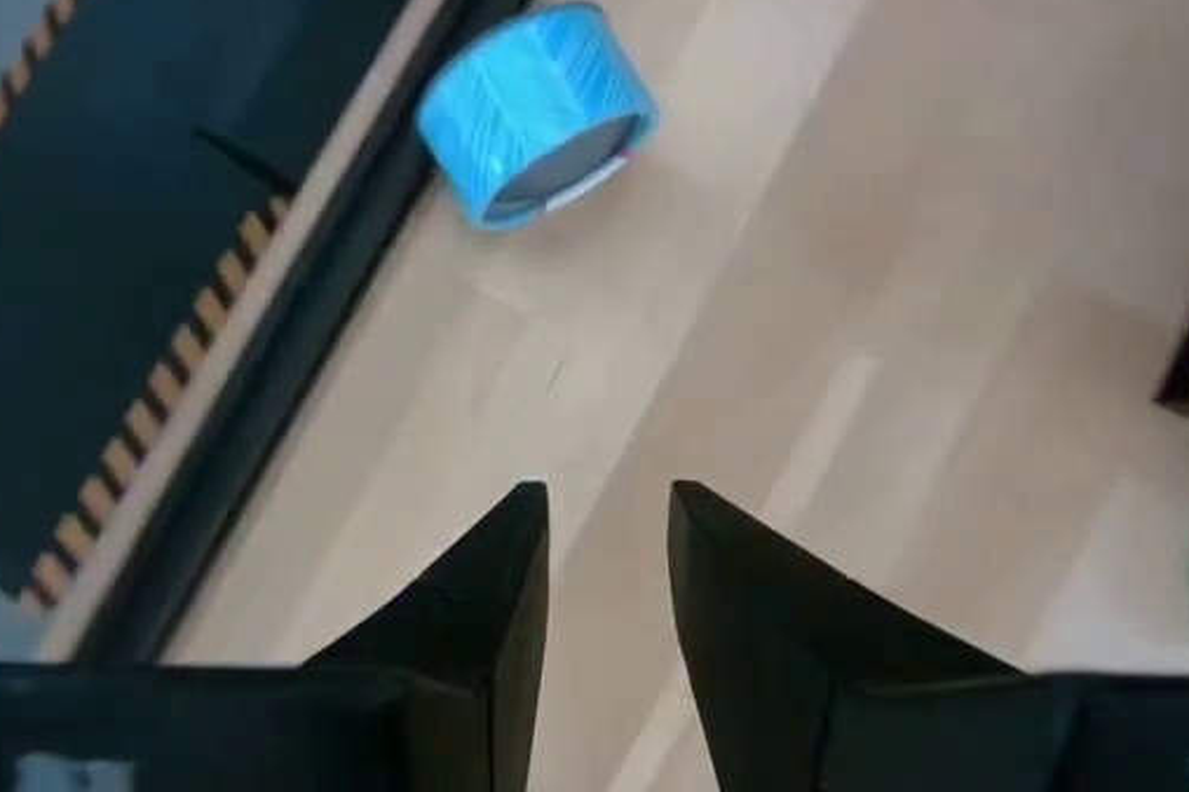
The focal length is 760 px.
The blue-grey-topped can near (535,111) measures 5.8 centimeters across.
